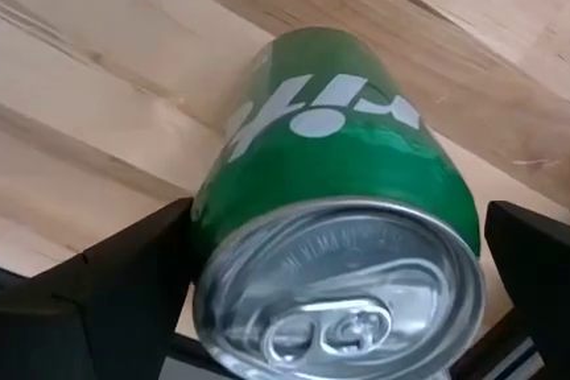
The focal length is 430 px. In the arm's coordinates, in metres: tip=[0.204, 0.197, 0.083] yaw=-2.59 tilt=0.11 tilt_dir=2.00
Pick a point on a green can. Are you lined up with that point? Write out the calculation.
Green can: pixel (337, 234)
Where the gripper would land: (354, 214)
Error right in the image ≈ -0.006 m
Error up in the image ≈ 0.018 m, after correcting for the viewing angle (in raw pixels, the point is below the landing spot)
Image right, in the arm's axes = (cos(yaw), sin(yaw)) = (cos(-2.59), sin(-2.59)) = (-0.852, -0.524)
Image up, in the arm's axes = (-sin(yaw), cos(yaw)) = (0.524, -0.852)
Move = error right · image right + error up · image up = -0.006 · (-0.852, -0.524) + 0.018 · (0.524, -0.852) = (0.015, -0.012) m
New position = tip + move = (0.204, 0.197) + (0.015, -0.012) = (0.219, 0.185) m
Distance to move = √(0.015² + (-0.012)²) = 0.019 m
Lined up (within 0.02 m)? 0.019 < 0.02, so yes
